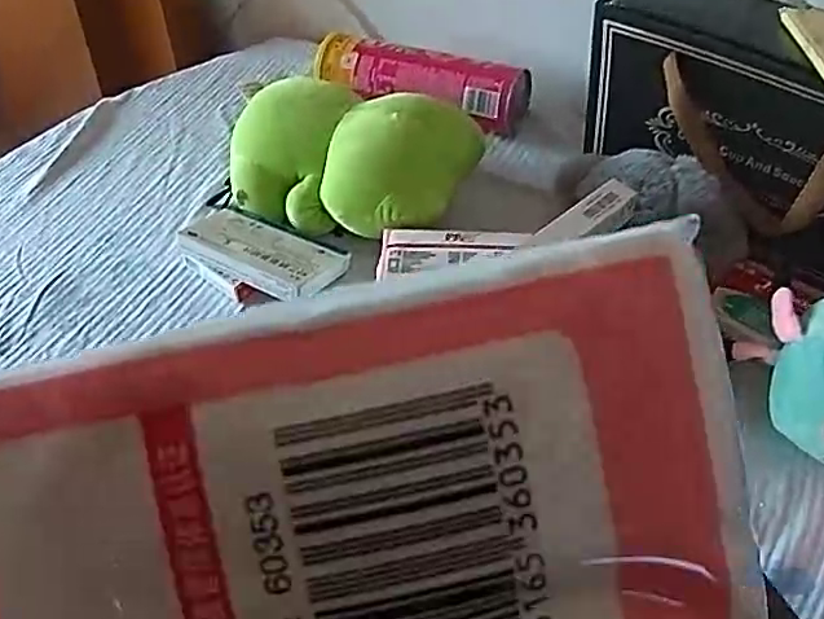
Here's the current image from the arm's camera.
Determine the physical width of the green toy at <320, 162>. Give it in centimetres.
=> 10.2 centimeters
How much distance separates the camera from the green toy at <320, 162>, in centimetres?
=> 62.4 centimeters
